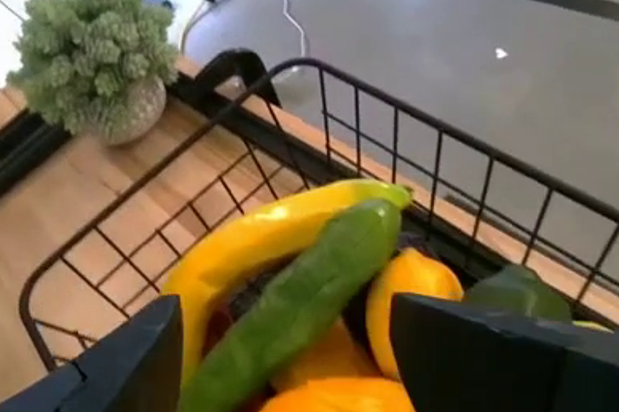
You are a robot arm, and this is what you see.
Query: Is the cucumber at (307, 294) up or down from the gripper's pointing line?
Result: Down.
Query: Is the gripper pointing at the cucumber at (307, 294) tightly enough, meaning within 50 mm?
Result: No.
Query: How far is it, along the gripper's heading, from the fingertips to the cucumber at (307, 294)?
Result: 130 mm.
